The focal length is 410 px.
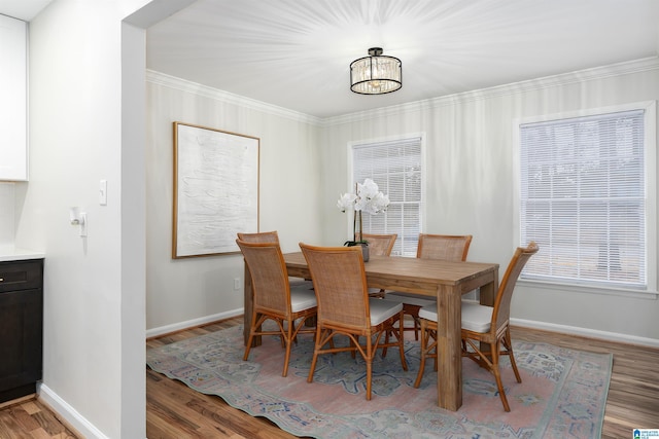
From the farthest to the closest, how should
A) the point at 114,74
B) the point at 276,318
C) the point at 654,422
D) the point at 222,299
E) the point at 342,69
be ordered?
the point at 222,299 → the point at 342,69 → the point at 276,318 → the point at 654,422 → the point at 114,74

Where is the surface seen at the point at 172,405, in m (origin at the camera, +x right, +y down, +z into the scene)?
(-0.96, 1.14, 2.49)

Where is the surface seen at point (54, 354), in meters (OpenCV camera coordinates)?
(-1.67, 0.82, 2.46)

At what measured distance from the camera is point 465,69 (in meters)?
3.76

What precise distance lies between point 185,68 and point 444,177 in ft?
9.61

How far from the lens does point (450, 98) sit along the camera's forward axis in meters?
4.58

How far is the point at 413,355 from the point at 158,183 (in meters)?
2.80

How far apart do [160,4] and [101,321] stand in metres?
1.48

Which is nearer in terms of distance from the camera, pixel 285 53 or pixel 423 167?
pixel 285 53

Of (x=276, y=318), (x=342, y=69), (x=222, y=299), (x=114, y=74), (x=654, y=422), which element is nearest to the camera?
(x=114, y=74)

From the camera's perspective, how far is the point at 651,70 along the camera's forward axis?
3.53 m

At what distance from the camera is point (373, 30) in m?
2.96

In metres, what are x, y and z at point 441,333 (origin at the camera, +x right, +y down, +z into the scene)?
(0.67, 0.69, 2.45)

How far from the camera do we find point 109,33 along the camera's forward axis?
1919 millimetres

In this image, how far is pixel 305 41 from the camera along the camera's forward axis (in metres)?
3.12

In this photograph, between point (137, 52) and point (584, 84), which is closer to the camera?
point (137, 52)

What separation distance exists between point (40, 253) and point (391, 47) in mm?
2884

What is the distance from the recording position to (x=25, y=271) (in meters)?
2.47

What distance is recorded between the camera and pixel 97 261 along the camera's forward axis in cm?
202

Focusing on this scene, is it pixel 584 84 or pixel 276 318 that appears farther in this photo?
pixel 584 84

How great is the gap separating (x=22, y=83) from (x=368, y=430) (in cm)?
307

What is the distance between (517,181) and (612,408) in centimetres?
233

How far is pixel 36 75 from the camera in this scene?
2.63 metres
